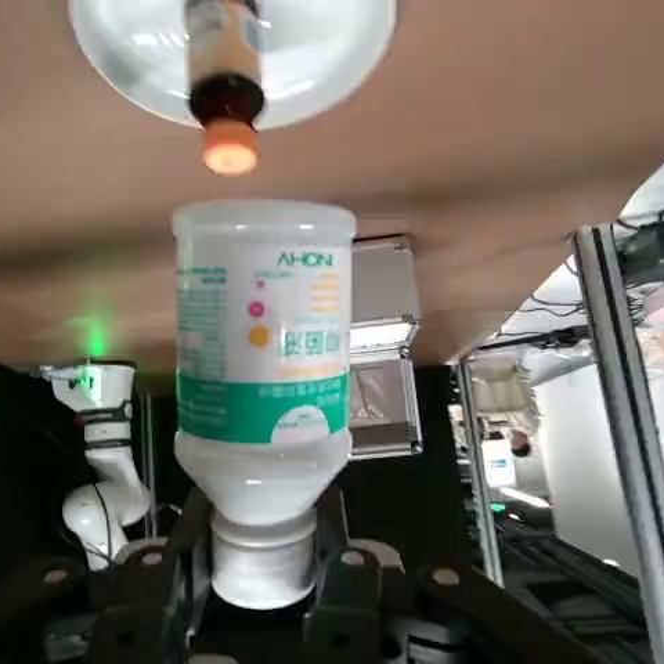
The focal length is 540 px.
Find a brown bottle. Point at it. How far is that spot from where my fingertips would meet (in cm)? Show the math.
Where the fingertips would meet: pixel (268, 513), depth ≈ 15.6 cm
Brown bottle: pixel (222, 26), depth ≈ 29.4 cm
Forward = object depth - fingertip depth = 29.4 - 15.6 = 13.8 cm
Right of the fingertips ≈ -3.3 cm
Down from the fingertips ≈ -22.3 cm
Distance = sqrt(forward^2 + right^2 + down^2) = sqrt(13.8^2 + (-3.3)^2 + (-22.3)^2) = 26.4 cm
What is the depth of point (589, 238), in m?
0.711
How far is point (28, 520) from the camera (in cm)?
118.9
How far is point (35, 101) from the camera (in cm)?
38.6
